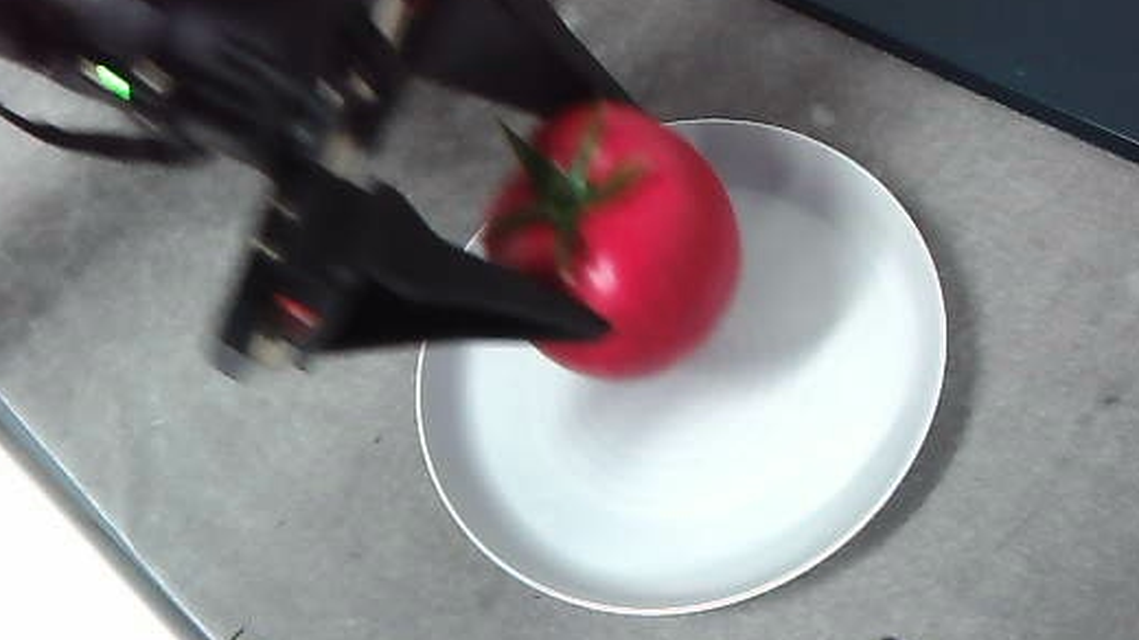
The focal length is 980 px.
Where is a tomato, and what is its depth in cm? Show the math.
Location: (620, 244)
Edges: (548, 120), (684, 355)
Apparent size = √((684 - 548)² + (355 - 120)²) = 272 px
Real size ≈ 8.0 cm
Depth = focal length · real size / apparent size = 980 · 8.0 / 272 = 28.8 cm
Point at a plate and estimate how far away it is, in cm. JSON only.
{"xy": [818, 465], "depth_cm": 32.6}
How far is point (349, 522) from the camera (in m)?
0.380
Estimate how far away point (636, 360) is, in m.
0.300
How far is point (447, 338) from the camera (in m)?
0.276
